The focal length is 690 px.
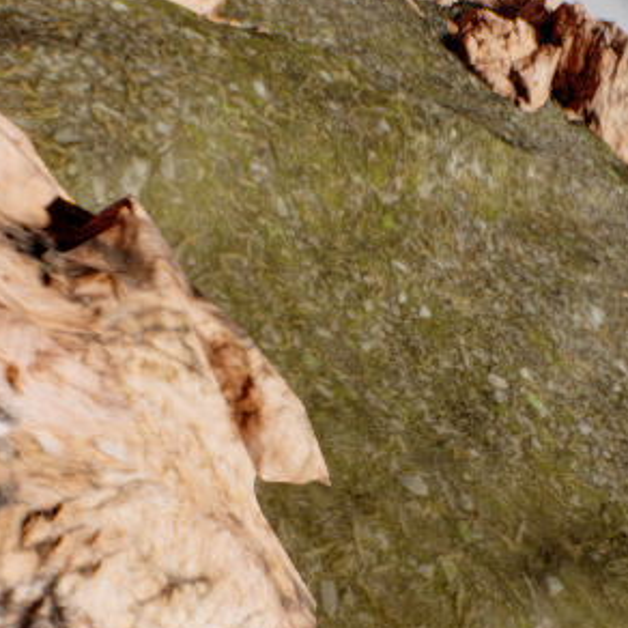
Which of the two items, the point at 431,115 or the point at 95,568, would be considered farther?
the point at 431,115

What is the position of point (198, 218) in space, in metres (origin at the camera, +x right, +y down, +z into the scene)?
(-4.51, -3.73, 31.34)

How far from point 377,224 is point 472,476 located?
726 inches

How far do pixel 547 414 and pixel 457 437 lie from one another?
361 inches

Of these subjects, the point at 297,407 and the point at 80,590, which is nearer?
the point at 80,590

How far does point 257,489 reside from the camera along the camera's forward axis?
21.4 metres

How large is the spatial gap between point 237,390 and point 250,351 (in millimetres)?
1405

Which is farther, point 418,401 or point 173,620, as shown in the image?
point 418,401

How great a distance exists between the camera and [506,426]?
33.4 metres

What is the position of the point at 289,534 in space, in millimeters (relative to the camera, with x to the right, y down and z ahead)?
(-707, 6629, 20251)

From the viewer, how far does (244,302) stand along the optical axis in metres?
30.2

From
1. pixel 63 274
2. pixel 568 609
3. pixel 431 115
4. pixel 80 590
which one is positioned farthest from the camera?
pixel 431 115

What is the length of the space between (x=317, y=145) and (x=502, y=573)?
2659 cm

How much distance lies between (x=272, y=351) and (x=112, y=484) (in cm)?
1743

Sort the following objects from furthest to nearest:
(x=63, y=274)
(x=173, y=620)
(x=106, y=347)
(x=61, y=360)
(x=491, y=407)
(x=491, y=407), (x=63, y=274), (x=106, y=347), (x=61, y=360), (x=173, y=620)

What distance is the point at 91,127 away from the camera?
97.9 feet

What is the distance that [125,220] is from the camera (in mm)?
24151

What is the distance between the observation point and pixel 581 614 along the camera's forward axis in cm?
2326

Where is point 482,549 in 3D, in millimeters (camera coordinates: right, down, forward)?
(6256, 8741, 23959)

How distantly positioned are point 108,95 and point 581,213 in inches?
1855

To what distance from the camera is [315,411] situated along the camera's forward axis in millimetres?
26851

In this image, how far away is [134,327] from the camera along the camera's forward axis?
20.2 metres

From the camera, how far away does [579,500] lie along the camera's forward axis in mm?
30922
